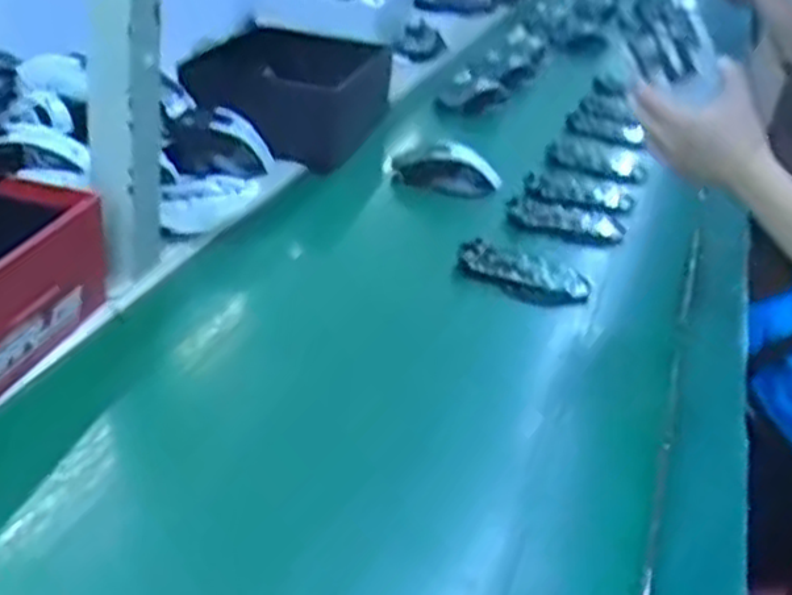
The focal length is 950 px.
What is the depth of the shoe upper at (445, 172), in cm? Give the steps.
Endpoints: (390, 158), (501, 184)
Physical size: about 11.7 cm
Size in the image = sqrt((501 - 390)^2 + (184 - 158)^2) = 114 px
Distance = focal length * physical size / size in the image = 950 * 11.7 / 114 = 97.5 cm
